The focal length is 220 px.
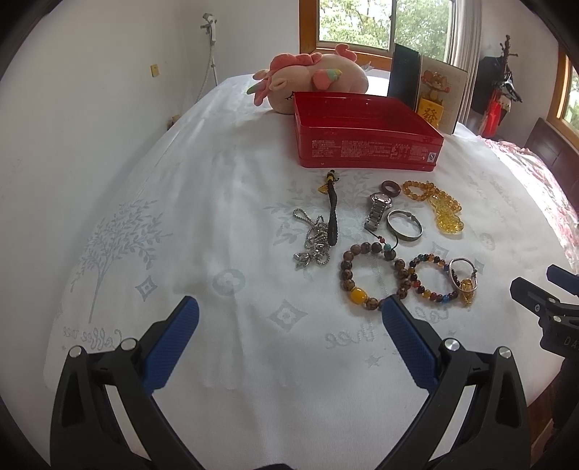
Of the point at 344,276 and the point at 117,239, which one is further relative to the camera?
the point at 117,239

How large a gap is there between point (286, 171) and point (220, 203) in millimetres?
110

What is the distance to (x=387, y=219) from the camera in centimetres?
25.4

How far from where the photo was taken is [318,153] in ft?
1.032

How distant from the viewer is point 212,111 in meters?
0.564

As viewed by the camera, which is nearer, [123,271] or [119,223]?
[123,271]

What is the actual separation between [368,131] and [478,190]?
0.249 meters

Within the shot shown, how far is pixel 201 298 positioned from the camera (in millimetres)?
205

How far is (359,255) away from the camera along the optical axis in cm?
22.9

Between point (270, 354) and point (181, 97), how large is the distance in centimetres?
190.4

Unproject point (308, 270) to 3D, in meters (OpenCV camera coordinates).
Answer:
(0.018, 0.033, 0.221)

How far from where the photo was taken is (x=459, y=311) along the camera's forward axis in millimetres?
175

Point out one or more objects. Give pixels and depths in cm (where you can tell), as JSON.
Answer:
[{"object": "brown bead bracelet", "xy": [373, 277]}, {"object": "pink plush toy", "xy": [311, 81], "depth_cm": 42.0}, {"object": "coloured bead bracelet", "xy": [432, 278]}, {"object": "open red tin box", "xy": [366, 145], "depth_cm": 30.1}, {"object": "metal watch", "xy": [378, 212], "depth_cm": 25.6}, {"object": "dark cord", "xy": [333, 213]}]

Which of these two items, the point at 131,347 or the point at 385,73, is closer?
the point at 131,347

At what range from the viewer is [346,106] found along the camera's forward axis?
1.478 feet

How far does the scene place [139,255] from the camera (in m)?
0.243

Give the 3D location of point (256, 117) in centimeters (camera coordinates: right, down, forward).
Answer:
(-8.6, -29.8, 49.0)

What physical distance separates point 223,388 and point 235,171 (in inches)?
11.91
